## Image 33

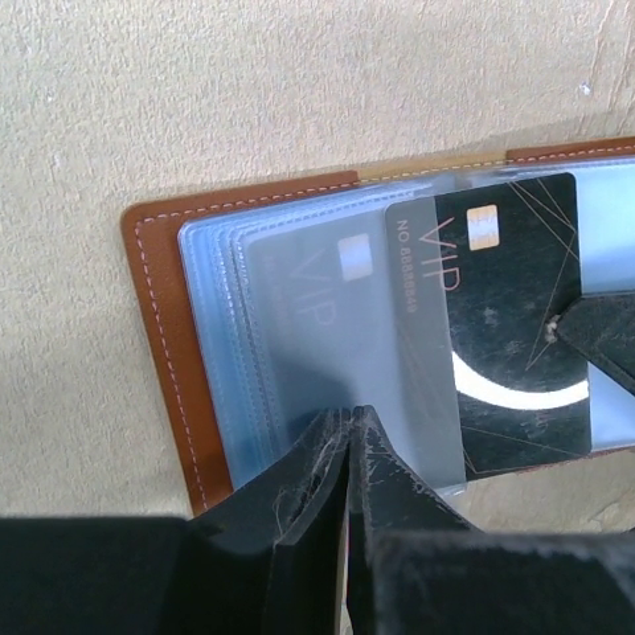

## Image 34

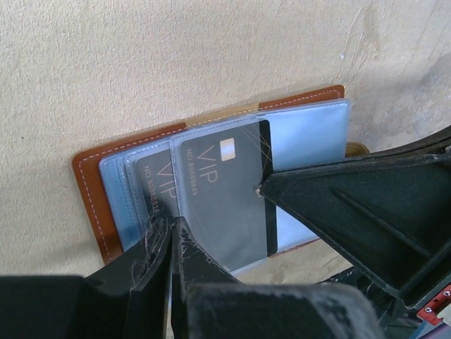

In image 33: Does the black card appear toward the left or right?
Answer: right
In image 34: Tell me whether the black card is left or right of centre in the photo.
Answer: left
